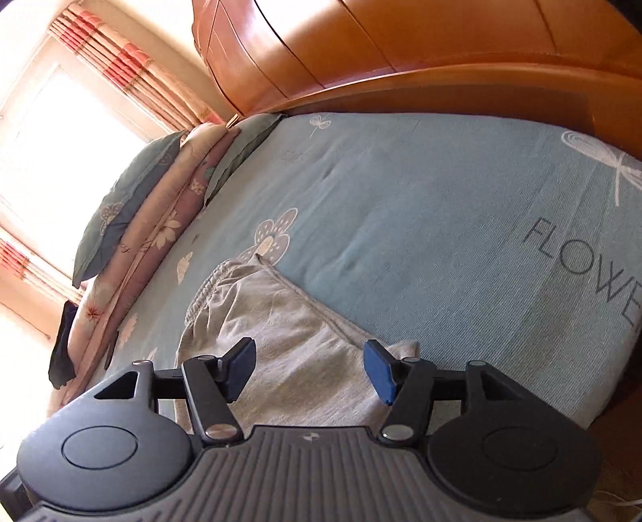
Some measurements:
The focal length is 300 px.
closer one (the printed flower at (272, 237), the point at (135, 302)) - The printed flower at (272, 237)
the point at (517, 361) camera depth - 141 mm
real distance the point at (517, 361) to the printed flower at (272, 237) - 373 mm
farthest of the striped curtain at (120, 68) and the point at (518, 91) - The striped curtain at (120, 68)
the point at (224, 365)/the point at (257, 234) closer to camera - The point at (224, 365)
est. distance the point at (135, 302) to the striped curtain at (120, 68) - 1998 mm
